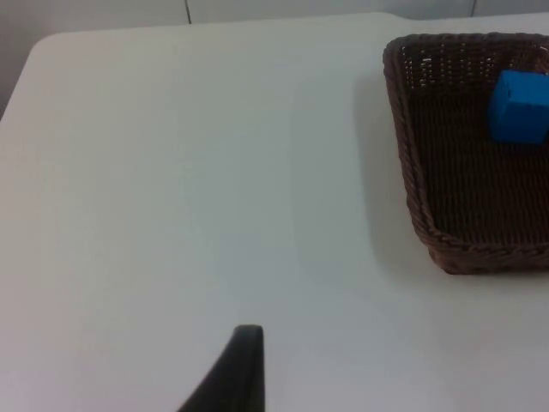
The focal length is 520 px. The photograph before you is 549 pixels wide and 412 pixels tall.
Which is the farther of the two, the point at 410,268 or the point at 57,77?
the point at 57,77

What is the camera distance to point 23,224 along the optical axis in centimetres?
51.6

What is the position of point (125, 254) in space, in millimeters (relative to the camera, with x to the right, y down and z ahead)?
(-141, 36, 490)

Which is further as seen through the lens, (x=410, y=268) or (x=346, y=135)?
(x=346, y=135)

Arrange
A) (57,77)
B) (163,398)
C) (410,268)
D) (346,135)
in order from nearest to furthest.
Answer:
(163,398) < (410,268) < (346,135) < (57,77)

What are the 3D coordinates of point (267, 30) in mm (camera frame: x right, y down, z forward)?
(-15, -253, 724)

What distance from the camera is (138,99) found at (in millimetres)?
636

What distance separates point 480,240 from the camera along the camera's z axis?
18.54 inches

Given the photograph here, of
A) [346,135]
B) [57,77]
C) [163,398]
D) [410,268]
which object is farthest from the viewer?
[57,77]

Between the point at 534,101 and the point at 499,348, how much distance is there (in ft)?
0.785

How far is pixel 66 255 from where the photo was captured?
491 mm

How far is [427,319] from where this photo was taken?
1.433 feet

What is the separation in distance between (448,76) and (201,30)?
0.342m

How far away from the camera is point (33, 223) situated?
0.517 m

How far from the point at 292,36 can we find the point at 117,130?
271 millimetres

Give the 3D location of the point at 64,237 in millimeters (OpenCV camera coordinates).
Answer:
(-203, 21, 505)

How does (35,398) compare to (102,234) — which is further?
(102,234)

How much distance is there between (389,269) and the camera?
469 mm

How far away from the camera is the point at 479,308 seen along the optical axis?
0.442m

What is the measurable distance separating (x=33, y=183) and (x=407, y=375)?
16.25 inches

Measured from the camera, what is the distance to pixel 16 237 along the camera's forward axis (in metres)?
0.506

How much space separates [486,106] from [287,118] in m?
0.217

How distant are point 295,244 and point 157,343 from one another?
15.1cm
